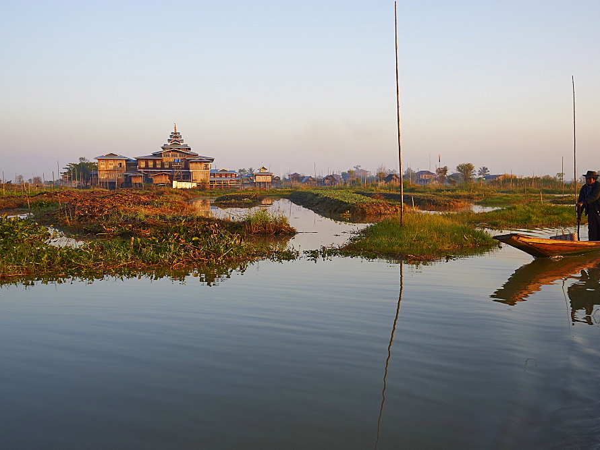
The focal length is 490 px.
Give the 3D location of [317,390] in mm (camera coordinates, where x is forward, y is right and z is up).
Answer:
(4370, 158, -1484)

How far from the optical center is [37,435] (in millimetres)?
3678

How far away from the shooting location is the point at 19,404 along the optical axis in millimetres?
4158

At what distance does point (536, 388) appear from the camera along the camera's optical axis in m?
4.28

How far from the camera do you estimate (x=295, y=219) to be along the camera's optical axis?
24.2 m

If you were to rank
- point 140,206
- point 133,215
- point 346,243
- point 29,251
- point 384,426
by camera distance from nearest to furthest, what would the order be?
point 384,426, point 29,251, point 346,243, point 133,215, point 140,206

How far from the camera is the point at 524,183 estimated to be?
54.5 metres

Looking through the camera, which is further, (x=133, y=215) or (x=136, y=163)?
(x=136, y=163)

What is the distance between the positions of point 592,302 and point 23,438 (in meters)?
7.57

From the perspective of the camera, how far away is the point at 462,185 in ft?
172

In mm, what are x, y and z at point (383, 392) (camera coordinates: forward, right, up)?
(4271, 729, -1476)

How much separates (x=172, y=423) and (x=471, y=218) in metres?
20.3

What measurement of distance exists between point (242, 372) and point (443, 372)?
1.95 m

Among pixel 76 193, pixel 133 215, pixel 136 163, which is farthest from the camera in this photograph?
pixel 136 163

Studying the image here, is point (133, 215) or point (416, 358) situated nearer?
point (416, 358)

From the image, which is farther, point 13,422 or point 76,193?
point 76,193

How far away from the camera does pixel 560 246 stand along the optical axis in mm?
10932

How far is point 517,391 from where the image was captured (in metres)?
4.21

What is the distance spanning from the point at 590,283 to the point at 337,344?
5917mm

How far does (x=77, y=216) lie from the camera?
66.2 ft

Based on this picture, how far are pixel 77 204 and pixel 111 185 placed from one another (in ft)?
139

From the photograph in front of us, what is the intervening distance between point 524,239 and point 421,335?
5.78 meters

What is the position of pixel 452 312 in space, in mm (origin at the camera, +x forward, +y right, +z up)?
(6906, 2169, -1238)
